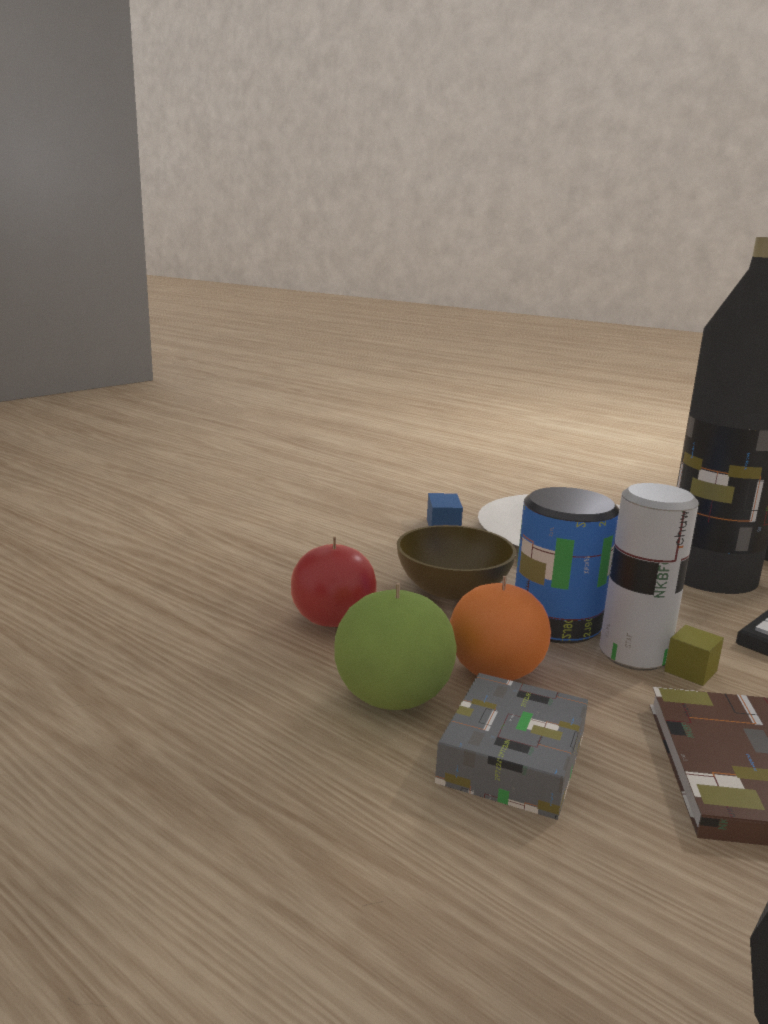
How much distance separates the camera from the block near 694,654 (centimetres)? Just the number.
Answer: 57.0
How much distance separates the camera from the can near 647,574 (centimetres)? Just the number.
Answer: 56.1
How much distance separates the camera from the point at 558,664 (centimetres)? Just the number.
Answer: 59.4
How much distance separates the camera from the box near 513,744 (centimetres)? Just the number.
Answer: 45.1
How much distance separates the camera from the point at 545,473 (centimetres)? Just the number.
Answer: 107.2
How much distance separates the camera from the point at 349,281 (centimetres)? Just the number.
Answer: 376.9
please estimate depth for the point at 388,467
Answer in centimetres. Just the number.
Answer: 107.1
